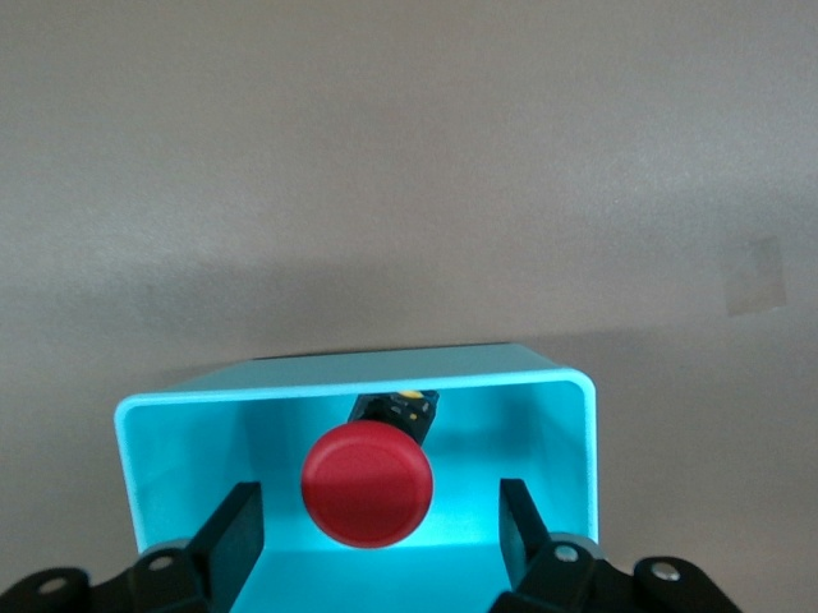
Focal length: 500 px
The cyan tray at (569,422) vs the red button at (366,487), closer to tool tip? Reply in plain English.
Out of the cyan tray at (569,422) and the red button at (366,487), the TCP is closer to the red button.
